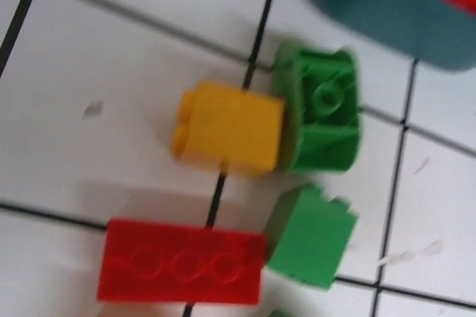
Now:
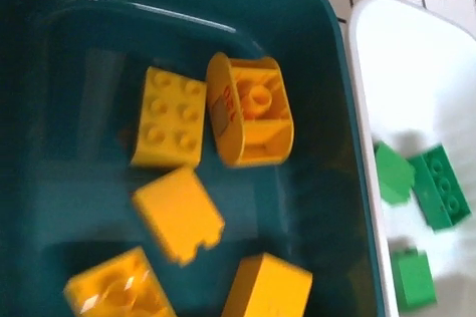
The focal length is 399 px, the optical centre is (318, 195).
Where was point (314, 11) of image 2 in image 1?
out of view
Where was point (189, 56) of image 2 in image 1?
out of view
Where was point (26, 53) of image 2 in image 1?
out of view
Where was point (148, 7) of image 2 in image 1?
out of view
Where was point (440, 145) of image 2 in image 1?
out of view
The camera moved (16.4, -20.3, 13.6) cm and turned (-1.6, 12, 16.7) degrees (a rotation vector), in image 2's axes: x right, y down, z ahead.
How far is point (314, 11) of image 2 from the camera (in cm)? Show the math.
Same point in image 1: out of view, so can't triangulate
Estimated depth ≈ 22.9 cm
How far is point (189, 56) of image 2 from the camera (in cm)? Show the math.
Same point in image 1: out of view, so can't triangulate
Estimated depth ≈ 23.9 cm
